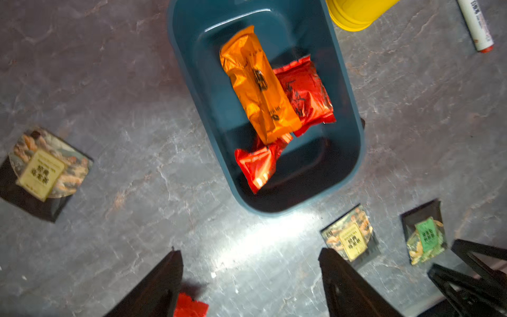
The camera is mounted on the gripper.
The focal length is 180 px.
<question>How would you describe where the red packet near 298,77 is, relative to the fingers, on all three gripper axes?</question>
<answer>Right 5.8 centimetres, then up 7.1 centimetres, then forward 17.2 centimetres.</answer>
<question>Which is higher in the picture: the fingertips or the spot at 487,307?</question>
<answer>The fingertips.</answer>
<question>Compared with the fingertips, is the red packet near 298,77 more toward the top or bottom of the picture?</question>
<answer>Top.</answer>
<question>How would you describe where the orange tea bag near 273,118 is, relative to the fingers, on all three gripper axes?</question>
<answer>Right 2.7 centimetres, then up 3.0 centimetres, then forward 14.9 centimetres.</answer>
